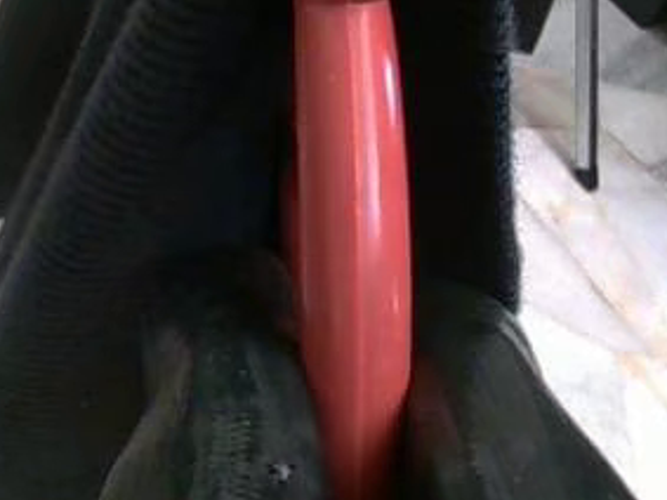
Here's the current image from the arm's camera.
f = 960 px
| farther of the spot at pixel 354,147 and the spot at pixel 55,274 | the spot at pixel 55,274 |
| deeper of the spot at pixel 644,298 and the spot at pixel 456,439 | the spot at pixel 644,298 |
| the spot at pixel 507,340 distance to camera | 7.6 centimeters |
